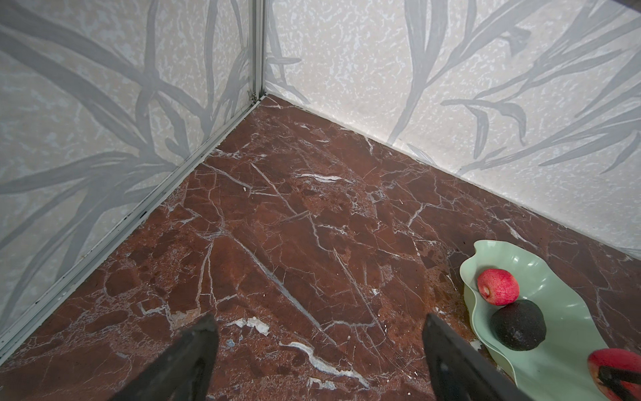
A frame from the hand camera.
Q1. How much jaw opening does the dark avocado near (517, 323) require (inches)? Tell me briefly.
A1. In reality, the dark avocado near (517, 323) is 3.1 in wide.

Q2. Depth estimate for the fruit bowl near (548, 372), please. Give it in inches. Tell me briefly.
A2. The fruit bowl near (548, 372) sits 13.4 in from the camera.

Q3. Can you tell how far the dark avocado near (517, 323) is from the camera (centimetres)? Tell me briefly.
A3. The camera sees the dark avocado near (517, 323) at a depth of 33.1 cm.

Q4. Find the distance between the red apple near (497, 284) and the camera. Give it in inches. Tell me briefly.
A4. The distance from the camera to the red apple near (497, 284) is 14.3 in.

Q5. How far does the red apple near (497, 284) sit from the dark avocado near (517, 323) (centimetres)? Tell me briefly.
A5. The dark avocado near (517, 323) and the red apple near (497, 284) are 5.3 cm apart.

